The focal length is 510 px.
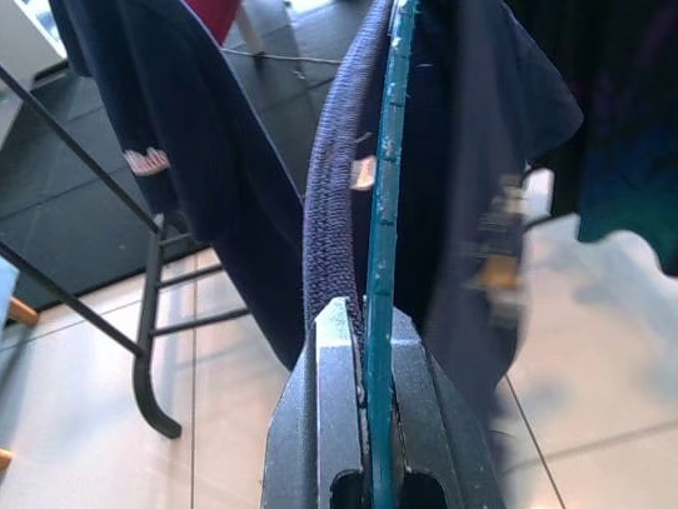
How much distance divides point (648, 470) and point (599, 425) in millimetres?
71

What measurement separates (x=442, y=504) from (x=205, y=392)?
920 mm

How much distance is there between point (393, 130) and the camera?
9.1cm

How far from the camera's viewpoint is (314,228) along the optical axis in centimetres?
11.0

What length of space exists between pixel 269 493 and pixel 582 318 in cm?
83.5

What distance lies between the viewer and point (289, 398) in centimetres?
7.5

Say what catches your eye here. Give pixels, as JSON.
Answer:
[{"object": "teal hanger bar", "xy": [389, 199]}]

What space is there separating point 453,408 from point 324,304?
3.7 centimetres

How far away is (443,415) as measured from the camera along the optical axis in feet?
0.242

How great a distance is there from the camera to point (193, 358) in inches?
38.47

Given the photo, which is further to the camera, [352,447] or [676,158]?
[676,158]

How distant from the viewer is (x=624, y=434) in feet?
2.259

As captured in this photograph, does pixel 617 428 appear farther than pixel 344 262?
Yes

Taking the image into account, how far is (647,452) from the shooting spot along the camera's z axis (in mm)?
667

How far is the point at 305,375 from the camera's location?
78 mm

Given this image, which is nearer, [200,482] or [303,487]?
[303,487]

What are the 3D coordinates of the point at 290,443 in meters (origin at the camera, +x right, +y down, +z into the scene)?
(-0.007, 0.026, 0.069)

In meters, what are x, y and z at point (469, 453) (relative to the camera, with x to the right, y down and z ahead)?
(0.018, 0.027, 0.069)
